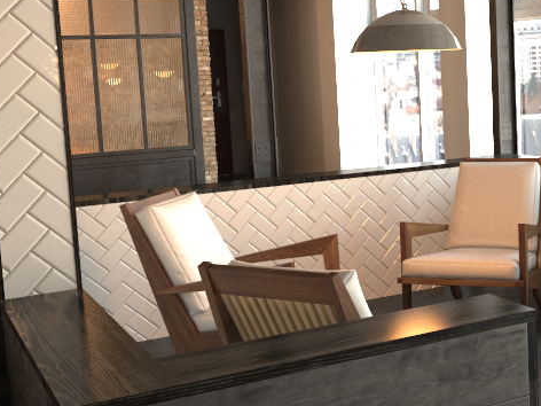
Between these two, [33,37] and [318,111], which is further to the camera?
[318,111]

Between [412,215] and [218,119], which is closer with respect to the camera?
[412,215]

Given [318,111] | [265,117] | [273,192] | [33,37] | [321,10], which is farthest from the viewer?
[318,111]

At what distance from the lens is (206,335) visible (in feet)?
15.1

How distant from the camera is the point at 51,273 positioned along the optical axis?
3.25 metres

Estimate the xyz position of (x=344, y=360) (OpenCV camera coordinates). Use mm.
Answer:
(181, 377, 2318)

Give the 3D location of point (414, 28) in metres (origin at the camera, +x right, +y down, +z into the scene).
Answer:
(0.61, -0.76, 4.09)

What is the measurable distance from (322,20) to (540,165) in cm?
566

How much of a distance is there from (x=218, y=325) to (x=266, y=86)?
11.8 feet

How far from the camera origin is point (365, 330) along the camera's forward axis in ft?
8.07

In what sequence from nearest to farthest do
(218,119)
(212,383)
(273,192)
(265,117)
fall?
(212,383), (273,192), (265,117), (218,119)

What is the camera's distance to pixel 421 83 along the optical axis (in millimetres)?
9649

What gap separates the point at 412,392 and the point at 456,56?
20.1 ft

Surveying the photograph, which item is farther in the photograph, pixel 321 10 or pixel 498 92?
pixel 321 10

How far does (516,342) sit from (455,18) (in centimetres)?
601

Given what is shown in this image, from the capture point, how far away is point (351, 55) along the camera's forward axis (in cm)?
1064

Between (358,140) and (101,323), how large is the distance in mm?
8179

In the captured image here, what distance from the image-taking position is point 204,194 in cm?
576

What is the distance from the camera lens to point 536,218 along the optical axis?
5.39 m

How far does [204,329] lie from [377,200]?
6.19ft

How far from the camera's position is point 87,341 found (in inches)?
104

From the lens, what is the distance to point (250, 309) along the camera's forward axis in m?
3.14

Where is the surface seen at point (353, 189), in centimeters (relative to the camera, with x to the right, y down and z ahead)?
(53, -8, 607)
